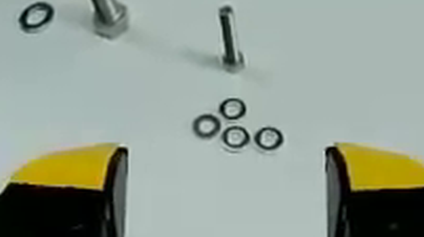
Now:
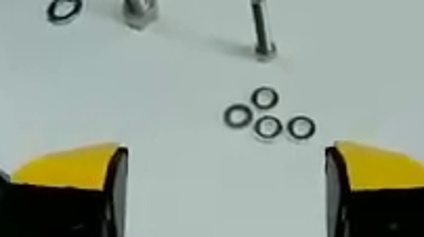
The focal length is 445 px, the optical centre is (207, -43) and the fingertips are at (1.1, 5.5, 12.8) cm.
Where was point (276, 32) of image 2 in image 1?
[243, 43]
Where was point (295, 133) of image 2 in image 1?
[262, 143]
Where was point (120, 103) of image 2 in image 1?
[92, 113]
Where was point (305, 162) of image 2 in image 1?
[275, 171]
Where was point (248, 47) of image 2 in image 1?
[217, 57]
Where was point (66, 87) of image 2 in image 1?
[37, 94]
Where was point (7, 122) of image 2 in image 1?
out of view
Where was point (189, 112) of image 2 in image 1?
[159, 121]
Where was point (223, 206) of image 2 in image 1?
[195, 215]
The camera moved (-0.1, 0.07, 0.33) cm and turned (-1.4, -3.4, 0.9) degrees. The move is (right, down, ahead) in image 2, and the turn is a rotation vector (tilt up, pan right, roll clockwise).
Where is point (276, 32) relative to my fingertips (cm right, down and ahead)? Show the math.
Same point in image 1: (243, 43)
Lens distortion: small
Without the rotation = (243, 43) rotated by (1.4, 3.4, -0.9) degrees = (271, 32)
Parallax in x = 271 - 276 = -5 px, too small to triangulate
Depth by eye ≈ 33.8 cm
Right of the camera = (x - centre x) * depth / focal length = (276 - 207) * 33.8 / 445 = 5.2 cm
Down from the camera = (y - centre y) * depth / focal length = (32 - (-43)) * 33.8 / 445 = 5.7 cm
From the fingertips = (right, down, depth) - fingertips = (5.2, 5.7, 33.8) - (1.1, 5.5, 12.8) = (4.1, 0.2, 21.0) cm
Would closing now pinch that exact spot? no
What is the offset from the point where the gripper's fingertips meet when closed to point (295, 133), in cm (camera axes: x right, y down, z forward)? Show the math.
Same point in image 1: (262, 143)
Lens distortion: too large to triangulate
Depth by eye ≈ 27.2 cm
Right of the camera ≈ 5.8 cm
Down from the camera ≈ 11.5 cm
From the fingertips = (right, down, depth) - fingertips = (5.8, 11.5, 27.2) - (1.1, 5.5, 12.8) = (4.7, 6.0, 14.4) cm
Would closing now pinch that exact spot? no
